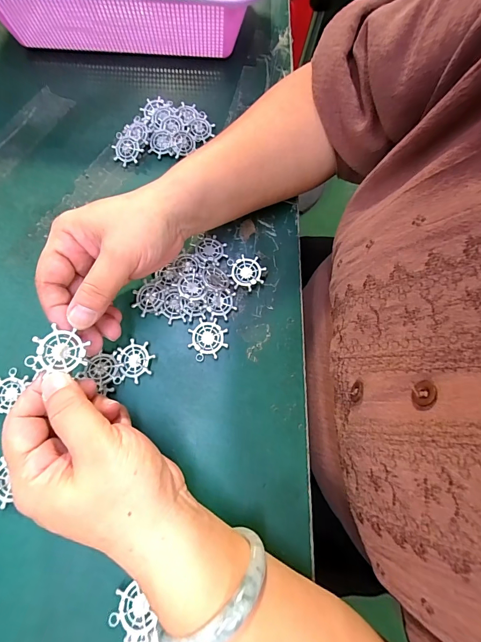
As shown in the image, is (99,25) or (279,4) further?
(279,4)

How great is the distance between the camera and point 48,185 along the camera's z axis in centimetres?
29.1

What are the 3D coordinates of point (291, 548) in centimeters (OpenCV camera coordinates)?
(3.2, 14.9, 24.7)

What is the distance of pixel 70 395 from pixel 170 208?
5.12 inches

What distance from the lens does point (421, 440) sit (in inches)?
6.79

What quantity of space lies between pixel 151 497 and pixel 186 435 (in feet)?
0.272

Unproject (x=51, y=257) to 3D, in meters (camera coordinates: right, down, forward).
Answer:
(-0.119, -0.041, 0.194)

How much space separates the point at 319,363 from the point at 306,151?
179 millimetres

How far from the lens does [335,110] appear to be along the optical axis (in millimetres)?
240

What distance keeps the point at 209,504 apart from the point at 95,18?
43.8cm

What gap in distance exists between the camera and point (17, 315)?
26.4cm

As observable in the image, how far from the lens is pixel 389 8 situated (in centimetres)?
20.8

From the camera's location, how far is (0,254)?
274 mm

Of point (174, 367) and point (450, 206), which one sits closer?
point (450, 206)

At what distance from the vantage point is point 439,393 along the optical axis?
0.582ft

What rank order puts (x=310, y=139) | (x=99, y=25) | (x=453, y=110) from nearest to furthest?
(x=453, y=110) → (x=310, y=139) → (x=99, y=25)

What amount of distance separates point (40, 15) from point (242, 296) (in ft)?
1.104

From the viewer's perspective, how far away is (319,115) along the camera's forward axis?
25.1cm

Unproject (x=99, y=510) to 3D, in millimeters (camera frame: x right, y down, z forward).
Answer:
(-69, 89, 167)

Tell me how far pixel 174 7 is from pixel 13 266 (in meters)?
0.278

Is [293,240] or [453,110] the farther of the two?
[293,240]

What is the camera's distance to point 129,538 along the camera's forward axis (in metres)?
0.170

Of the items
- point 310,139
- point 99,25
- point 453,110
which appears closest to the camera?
point 453,110
